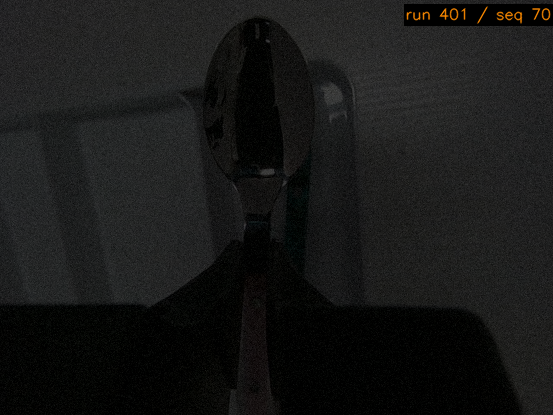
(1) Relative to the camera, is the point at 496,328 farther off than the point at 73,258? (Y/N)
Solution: N
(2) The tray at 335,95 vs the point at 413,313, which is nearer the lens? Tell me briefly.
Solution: Going with the point at 413,313.
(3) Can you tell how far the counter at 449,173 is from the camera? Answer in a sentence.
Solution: It's about 18.6 cm away.
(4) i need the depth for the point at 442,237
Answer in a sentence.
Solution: I'd estimate 19.4 cm.
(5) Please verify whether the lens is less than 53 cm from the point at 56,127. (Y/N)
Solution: Y
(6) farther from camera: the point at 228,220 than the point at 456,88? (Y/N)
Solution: Y
